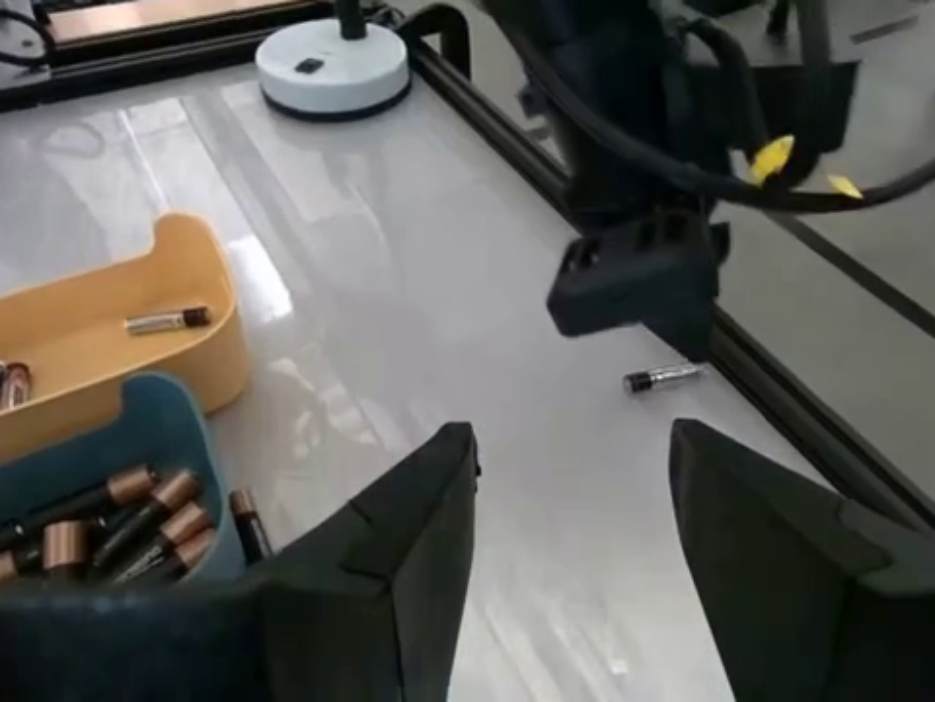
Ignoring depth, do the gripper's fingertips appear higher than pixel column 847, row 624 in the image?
Yes.

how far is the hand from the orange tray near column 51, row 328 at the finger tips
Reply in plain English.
0.345 metres in a straight line.

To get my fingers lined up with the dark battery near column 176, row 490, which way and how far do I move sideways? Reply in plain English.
It's 0.161 metres left.

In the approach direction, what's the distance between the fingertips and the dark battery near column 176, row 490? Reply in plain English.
Around 0.143 metres forward.

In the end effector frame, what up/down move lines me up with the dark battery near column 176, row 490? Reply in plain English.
Should be 0.101 metres down.

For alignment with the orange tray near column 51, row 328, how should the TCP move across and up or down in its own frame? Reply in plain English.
It's 0.259 metres left and 0.052 metres down.

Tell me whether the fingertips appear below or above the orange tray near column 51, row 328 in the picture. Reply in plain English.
In the picture, the fingertips are below the orange tray near column 51, row 328.

